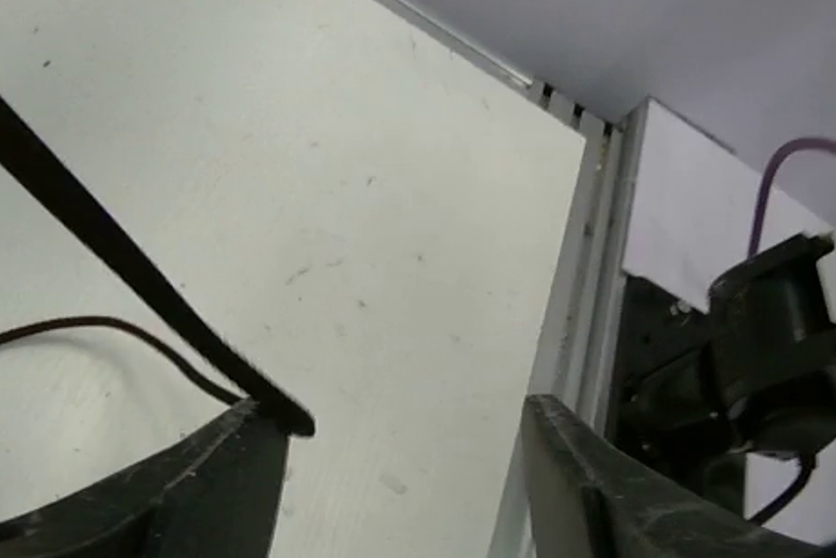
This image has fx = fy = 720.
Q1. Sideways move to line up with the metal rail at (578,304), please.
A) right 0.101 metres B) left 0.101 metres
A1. A) right 0.101 metres

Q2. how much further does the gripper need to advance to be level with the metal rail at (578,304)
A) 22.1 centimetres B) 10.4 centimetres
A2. A) 22.1 centimetres

